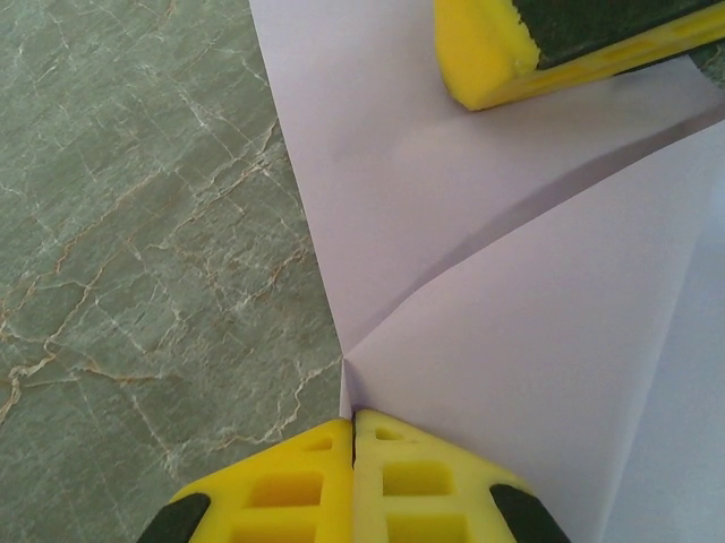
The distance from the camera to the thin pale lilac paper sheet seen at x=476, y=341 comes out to 3.6 in.
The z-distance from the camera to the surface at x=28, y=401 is 4.6 in.
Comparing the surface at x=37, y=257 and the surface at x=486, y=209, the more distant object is the surface at x=37, y=257.
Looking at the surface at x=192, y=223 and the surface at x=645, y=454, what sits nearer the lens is the surface at x=645, y=454.
